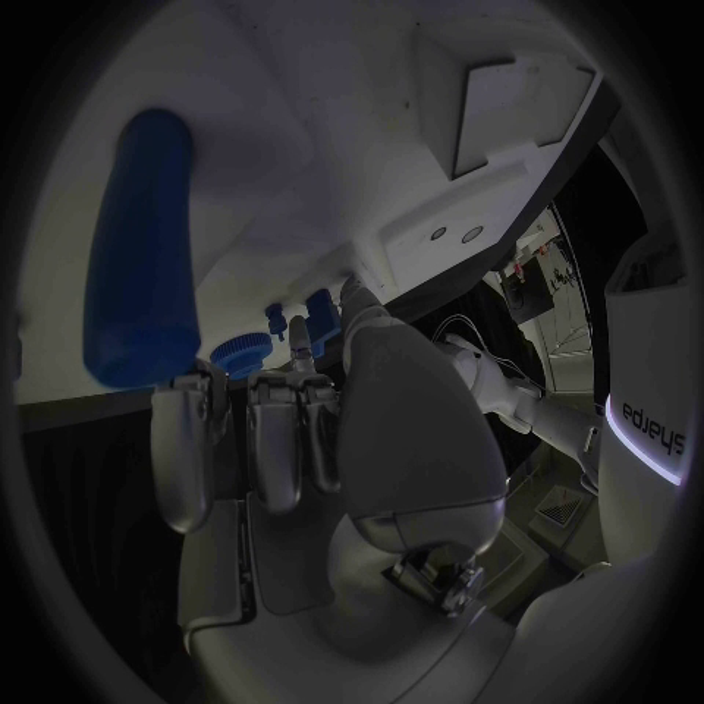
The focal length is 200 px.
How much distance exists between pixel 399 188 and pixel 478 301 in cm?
137.7

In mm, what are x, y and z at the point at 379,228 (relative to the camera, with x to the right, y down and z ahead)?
(19, -60, 110)

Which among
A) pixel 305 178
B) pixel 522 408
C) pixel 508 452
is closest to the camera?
pixel 305 178

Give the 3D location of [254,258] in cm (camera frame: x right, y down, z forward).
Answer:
(-4.7, -3.7, 8.8)

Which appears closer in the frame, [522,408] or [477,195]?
[477,195]

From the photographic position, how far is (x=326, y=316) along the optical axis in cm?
13.7

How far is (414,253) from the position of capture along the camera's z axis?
14.2 cm

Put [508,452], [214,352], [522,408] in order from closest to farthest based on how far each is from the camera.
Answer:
[214,352]
[522,408]
[508,452]

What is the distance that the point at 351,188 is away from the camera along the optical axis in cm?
7.5

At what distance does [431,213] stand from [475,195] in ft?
0.116

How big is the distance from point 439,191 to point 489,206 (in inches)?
2.25

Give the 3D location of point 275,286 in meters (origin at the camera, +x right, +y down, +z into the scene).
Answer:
(-0.047, -0.034, 0.120)

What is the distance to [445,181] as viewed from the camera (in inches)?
3.40

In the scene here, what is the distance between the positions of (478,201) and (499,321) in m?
1.347

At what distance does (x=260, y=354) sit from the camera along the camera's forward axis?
0.589 ft

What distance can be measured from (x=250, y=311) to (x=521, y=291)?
1712mm

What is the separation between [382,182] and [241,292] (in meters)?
0.092

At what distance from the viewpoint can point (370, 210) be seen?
9.3 centimetres

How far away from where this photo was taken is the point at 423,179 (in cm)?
8.2

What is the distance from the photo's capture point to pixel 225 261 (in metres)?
0.078

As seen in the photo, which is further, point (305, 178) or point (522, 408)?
point (522, 408)

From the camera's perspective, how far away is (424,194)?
0.093 m

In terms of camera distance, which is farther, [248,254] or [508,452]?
[508,452]
